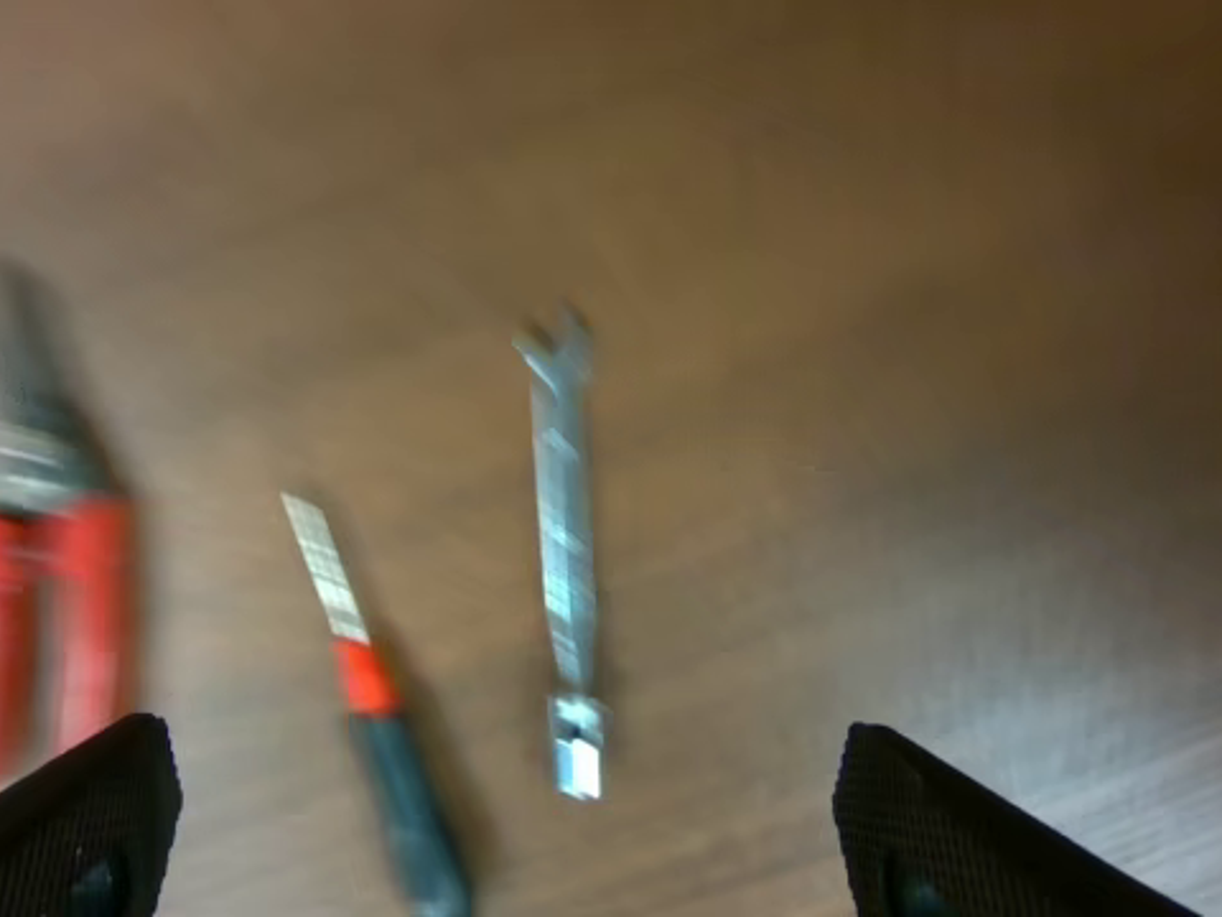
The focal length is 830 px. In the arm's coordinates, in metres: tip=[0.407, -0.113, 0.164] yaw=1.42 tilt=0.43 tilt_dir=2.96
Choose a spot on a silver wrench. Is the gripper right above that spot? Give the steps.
Silver wrench: at (563, 582)
Going straight down, the gripper lands at: (496, 565)
Offset right in the image ≈ 0.022 m
Offset up in the image ≈ -0.005 m
Image right, in the arm's axes = (cos(yaw), sin(yaw)) = (cos(1.42), sin(1.42)) = (0.150, 0.989)
Image up, in the arm's axes = (-sin(yaw), cos(yaw)) = (-0.989, 0.150)
Move = offset right * image right + offset up * image up = 0.022 * (0.150, 0.989) + (-0.005) * (-0.989, 0.150) = (0.008, 0.021) m
New position = tip + move = (0.407, -0.113) + (0.008, 0.021) = (0.415, -0.092) m
Length of the move = sqrt(0.008^2 + 0.021^2) = 0.022 m
Lined up (within 0.02 m)? 0.022 >= 0.02, so no
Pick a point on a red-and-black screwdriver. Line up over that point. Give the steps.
Red-and-black screwdriver: at (375, 719)
Going straight down, the gripper lands at: (496, 565)
Offset right in the image ≈ -0.037 m
Offset up in the image ≈ -0.047 m
Image right, in the arm's axes = (cos(yaw), sin(yaw)) = (cos(1.42), sin(1.42)) = (0.150, 0.989)
Image up, in the arm's axes = (-sin(yaw), cos(yaw)) = (-0.989, 0.150)
Move = offset right * image right + offset up * image up = -0.037 * (0.150, 0.989) + (-0.047) * (-0.989, 0.150) = (0.041, -0.044) m
New position = tip + move = (0.407, -0.113) + (0.041, -0.044) = (0.448, -0.157) m
Length of the move = sqrt(0.041^2 + (-0.044)^2) = 0.060 m
Lined up before the move (within 0.02 m)? 0.060 >= 0.02, so no
